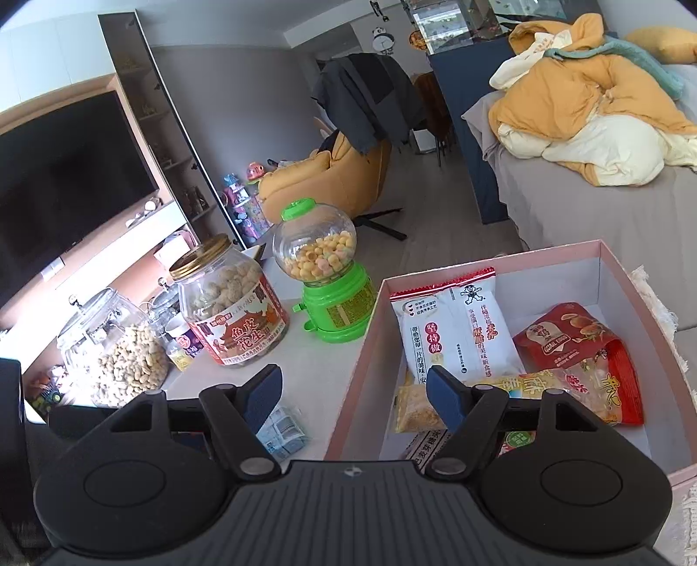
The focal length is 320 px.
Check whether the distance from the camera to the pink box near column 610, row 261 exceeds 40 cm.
nope
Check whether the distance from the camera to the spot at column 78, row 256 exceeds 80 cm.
yep
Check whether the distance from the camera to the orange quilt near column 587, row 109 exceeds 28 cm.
yep
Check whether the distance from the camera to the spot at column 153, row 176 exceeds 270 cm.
nope
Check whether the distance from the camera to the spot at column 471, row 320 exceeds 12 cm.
yep
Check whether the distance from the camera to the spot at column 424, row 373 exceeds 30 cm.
nope
